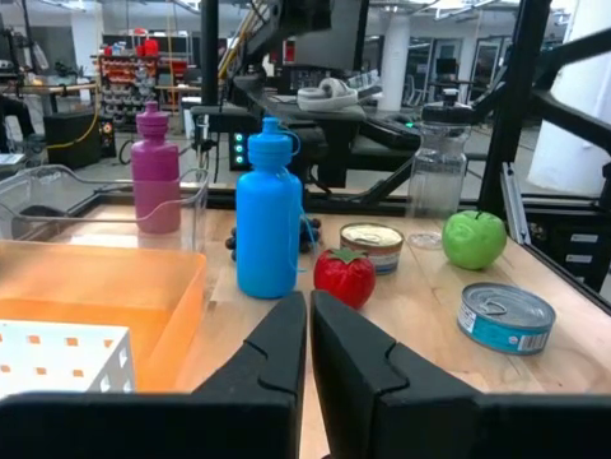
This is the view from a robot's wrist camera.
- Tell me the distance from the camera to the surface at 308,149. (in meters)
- 0.722 meters.
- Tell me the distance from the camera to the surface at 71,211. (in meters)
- 0.657 meters.
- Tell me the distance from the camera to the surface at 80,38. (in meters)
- 4.482 meters.
